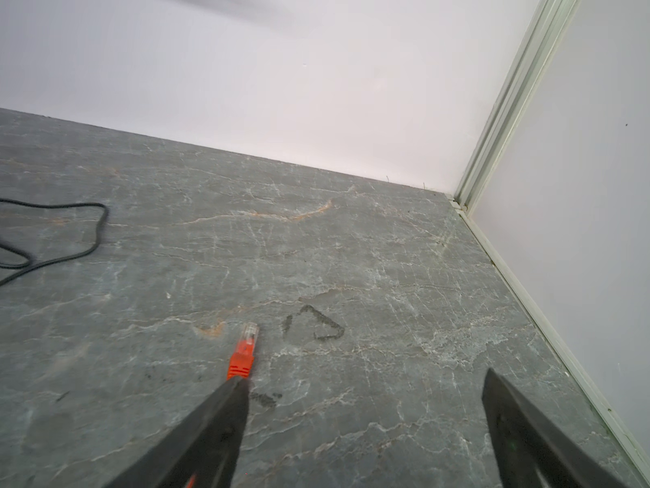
* **the orange plug left/right of gripper:** Left.
* **the orange plug z-depth:** 18 cm.
